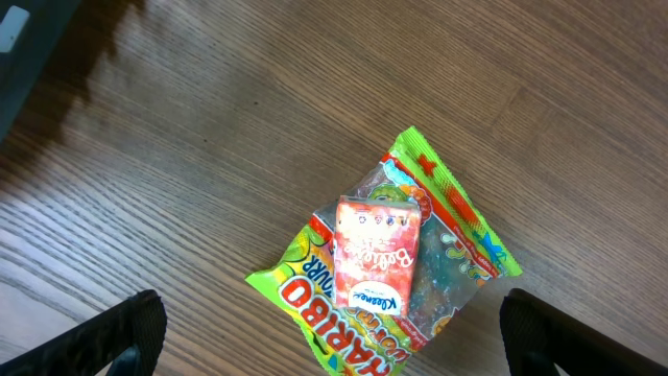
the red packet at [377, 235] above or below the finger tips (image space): above
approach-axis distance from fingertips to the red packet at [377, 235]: 0.106 m
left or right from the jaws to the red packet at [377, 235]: right
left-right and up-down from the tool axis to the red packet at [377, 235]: right: 0.027 m and down: 0.046 m
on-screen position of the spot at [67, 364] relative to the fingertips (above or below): below
